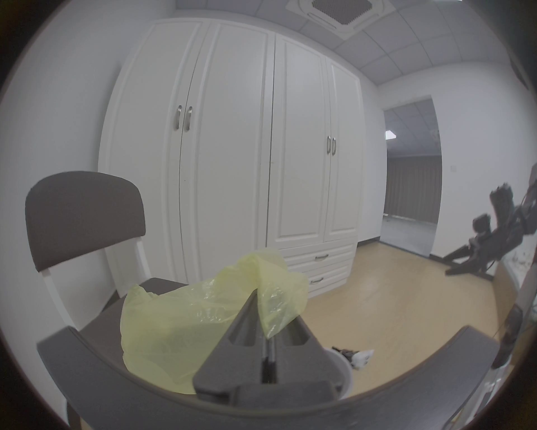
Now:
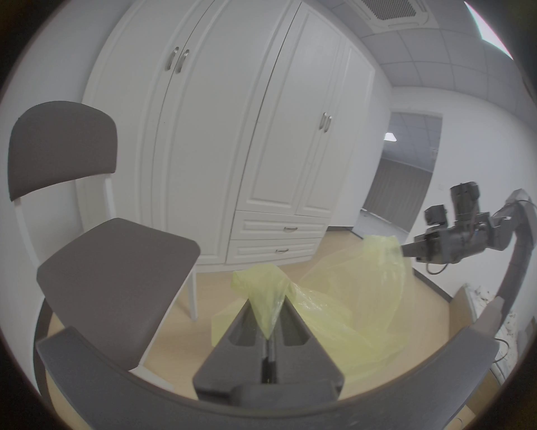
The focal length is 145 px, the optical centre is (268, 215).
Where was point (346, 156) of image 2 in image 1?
[357, 171]
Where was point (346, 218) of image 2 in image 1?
[371, 229]
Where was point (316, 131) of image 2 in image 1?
[325, 156]
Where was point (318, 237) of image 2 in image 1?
[350, 258]
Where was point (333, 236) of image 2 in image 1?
[363, 252]
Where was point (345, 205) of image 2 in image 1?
[367, 217]
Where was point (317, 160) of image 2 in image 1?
[332, 184]
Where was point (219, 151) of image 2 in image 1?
[241, 198]
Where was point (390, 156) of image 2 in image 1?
[395, 153]
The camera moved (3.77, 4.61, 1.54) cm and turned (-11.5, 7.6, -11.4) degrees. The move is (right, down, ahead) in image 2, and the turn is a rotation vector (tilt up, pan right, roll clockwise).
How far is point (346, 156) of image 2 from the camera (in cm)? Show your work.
Match in image 1: (357, 171)
Lens distortion: too large to triangulate
Depth by eye ≈ 91.8 cm
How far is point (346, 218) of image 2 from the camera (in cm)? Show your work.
Match in image 1: (371, 229)
Lens distortion: too large to triangulate
Depth by eye ≈ 230.4 cm
